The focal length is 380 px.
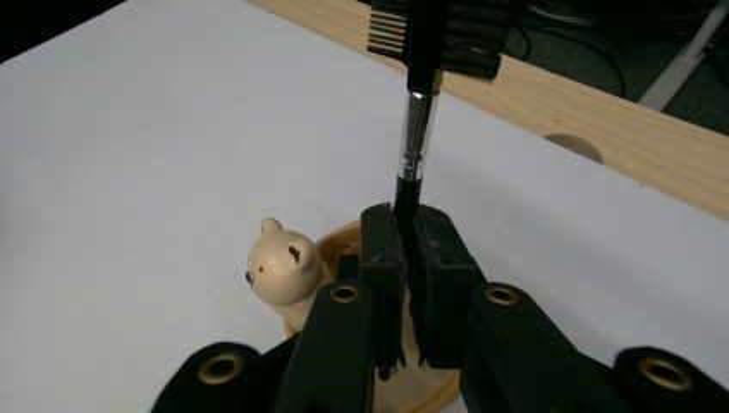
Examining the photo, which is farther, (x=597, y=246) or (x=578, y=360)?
(x=597, y=246)

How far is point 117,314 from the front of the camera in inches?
9.18

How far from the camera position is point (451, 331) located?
7.5 centimetres

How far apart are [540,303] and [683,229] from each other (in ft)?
0.329

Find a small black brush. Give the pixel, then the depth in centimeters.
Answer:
(413, 162), 9.0 centimeters

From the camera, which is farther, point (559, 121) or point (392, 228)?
point (559, 121)

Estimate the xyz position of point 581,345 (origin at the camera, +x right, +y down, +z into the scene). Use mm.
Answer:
(112, 71, 191)

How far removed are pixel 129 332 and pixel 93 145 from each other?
0.644ft

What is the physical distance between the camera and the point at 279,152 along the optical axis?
296 mm

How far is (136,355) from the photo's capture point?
216 millimetres

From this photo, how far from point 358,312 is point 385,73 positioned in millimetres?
304

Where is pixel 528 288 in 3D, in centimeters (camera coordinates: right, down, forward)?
(9.3, 4.6, 21.1)

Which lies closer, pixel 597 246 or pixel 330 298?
pixel 330 298

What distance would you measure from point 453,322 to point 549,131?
0.279 metres

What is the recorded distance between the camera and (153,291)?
23.9cm

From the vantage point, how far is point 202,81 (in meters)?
0.364

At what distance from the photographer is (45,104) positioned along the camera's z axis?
0.379 meters

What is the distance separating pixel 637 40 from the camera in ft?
4.681
